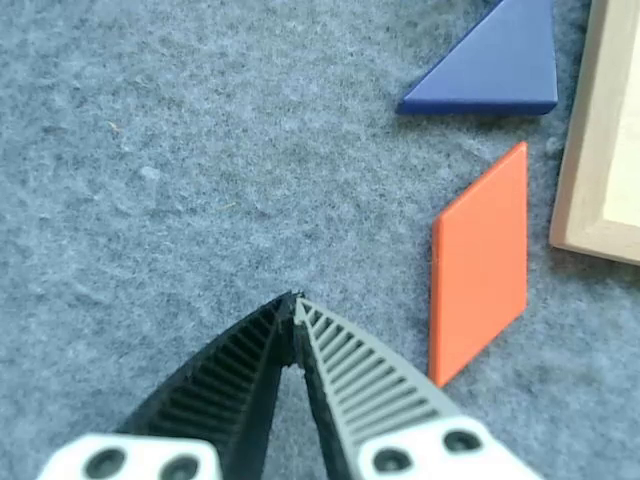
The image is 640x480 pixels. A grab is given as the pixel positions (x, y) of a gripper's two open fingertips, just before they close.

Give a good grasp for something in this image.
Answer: [[416, 194], [540, 324]]

